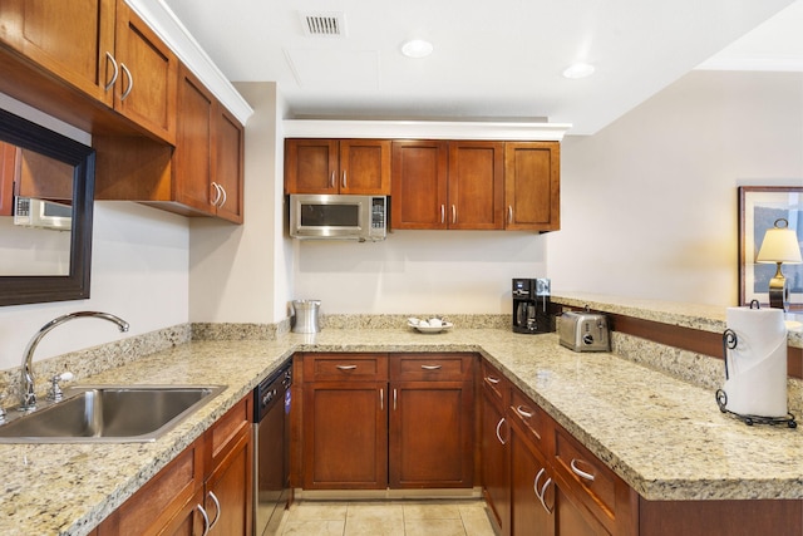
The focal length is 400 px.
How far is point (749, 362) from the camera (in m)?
1.068
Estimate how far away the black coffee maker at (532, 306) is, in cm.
270.1
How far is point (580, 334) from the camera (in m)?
2.064
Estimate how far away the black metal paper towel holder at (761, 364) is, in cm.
111.0
